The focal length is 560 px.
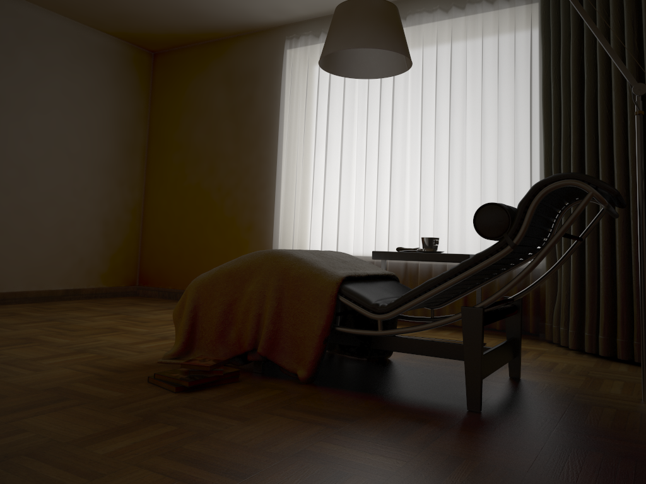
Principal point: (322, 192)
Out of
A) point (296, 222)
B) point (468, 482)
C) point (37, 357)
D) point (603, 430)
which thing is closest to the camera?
point (468, 482)

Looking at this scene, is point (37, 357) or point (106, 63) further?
point (106, 63)

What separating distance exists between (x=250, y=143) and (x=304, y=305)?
293cm

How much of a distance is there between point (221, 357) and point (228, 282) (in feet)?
1.12

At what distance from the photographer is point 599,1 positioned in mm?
3076

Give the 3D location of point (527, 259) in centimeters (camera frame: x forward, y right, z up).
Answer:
(237, 87, -29)

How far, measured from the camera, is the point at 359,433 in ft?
5.19

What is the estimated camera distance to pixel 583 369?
260 centimetres

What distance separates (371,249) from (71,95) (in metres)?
3.00

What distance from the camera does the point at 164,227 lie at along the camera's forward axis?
5393mm

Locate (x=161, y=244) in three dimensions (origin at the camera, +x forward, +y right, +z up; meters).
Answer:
(5.39, -1.56, -0.51)

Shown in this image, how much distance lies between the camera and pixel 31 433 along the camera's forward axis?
150 cm

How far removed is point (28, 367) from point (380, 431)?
4.97ft

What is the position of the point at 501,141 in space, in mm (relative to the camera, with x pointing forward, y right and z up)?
(3722, 1195, 337)

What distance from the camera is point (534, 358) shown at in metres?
2.83

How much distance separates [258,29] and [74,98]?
1.75 metres

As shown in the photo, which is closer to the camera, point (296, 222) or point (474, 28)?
point (474, 28)

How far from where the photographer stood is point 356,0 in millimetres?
2568

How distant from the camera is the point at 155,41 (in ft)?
17.8

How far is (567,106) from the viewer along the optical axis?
3.29 metres

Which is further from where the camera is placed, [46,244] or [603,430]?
[46,244]

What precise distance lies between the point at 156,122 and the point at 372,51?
11.0ft

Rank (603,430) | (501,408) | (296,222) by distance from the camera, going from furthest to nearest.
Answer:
(296,222) → (501,408) → (603,430)
